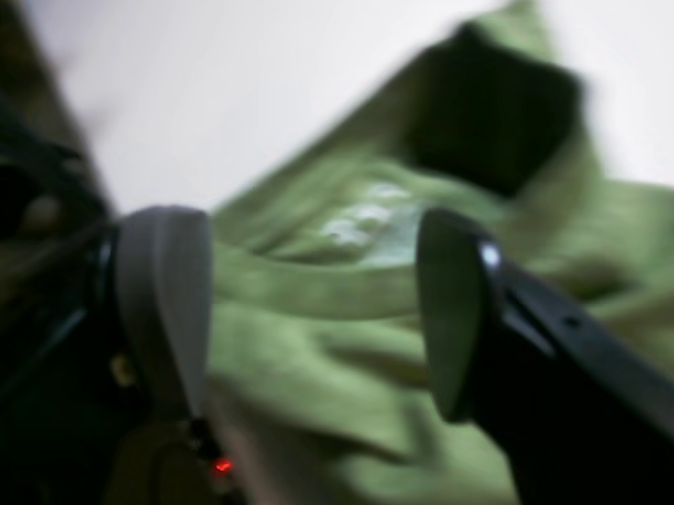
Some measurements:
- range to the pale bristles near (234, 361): can't see any pale bristles
- the spot at (385, 198)–the spot at (280, 268) distance: 5.1 centimetres
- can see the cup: nope
- shirt position in the image: (330, 345)
